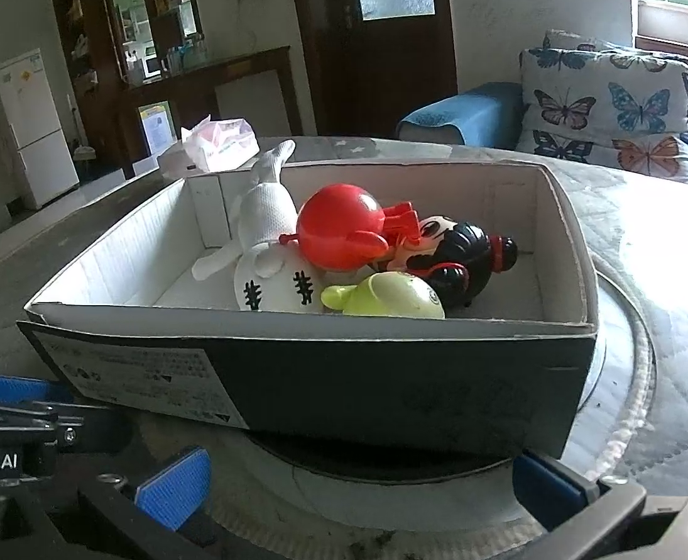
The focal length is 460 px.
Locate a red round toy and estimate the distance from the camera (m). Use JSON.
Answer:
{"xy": [339, 224], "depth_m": 0.244}

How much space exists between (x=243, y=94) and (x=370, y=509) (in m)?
2.984

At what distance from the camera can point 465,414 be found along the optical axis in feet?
0.569

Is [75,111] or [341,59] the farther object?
[75,111]

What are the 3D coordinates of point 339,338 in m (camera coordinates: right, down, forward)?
(-0.002, 0.020, 0.163)

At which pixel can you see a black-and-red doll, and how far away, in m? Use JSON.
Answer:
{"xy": [461, 260], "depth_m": 0.245}

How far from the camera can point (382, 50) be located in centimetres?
232.2

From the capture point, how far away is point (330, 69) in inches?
98.09

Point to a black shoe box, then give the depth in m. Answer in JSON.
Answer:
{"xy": [393, 384], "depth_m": 0.171}

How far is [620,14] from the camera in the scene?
1368 mm

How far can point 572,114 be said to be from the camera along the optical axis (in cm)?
133.5

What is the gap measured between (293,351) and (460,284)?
0.104m

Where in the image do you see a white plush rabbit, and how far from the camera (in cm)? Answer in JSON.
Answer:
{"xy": [266, 235], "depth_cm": 26.7}

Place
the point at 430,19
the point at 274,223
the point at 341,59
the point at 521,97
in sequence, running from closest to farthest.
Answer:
the point at 274,223 < the point at 521,97 < the point at 430,19 < the point at 341,59

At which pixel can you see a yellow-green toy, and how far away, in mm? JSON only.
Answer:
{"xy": [393, 298], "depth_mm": 209}

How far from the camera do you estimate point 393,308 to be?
0.678 feet

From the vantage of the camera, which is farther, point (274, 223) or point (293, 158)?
point (293, 158)

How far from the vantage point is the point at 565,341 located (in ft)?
0.478

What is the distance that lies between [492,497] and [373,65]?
8.428ft

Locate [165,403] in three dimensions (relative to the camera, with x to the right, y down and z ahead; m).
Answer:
(-0.090, 0.060, 0.217)

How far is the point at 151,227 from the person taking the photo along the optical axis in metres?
0.328

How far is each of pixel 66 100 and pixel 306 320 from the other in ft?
17.604
